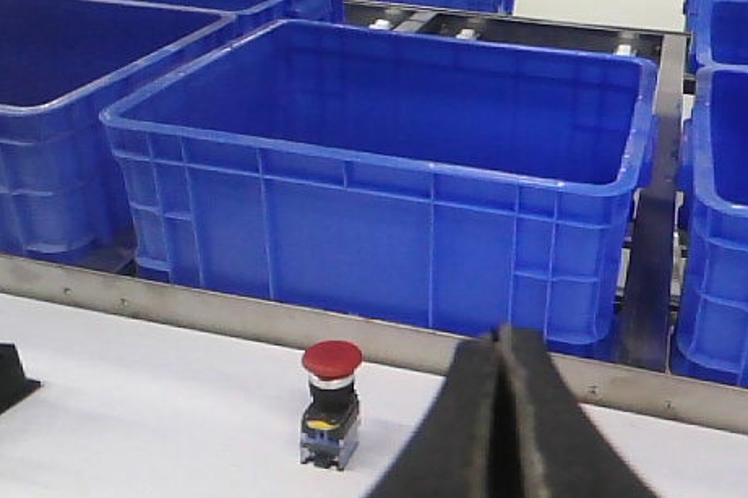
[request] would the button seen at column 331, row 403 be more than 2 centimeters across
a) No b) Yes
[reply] b
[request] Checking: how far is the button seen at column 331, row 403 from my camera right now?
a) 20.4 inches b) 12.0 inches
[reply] a
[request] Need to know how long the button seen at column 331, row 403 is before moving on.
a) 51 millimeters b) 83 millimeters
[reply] b
